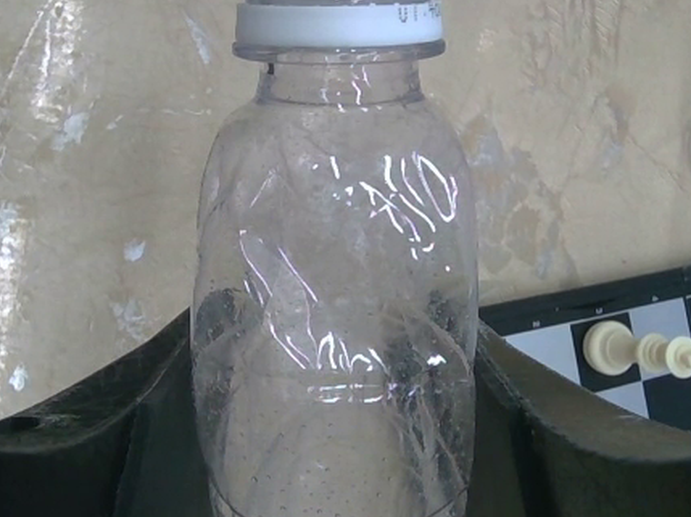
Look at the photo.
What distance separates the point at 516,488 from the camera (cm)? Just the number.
7.5

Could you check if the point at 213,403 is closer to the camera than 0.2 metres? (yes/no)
yes

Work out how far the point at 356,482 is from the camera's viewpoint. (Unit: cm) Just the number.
9.1

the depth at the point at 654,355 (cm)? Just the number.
27.2

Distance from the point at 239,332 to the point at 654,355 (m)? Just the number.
0.236

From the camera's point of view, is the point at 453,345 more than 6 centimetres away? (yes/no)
yes

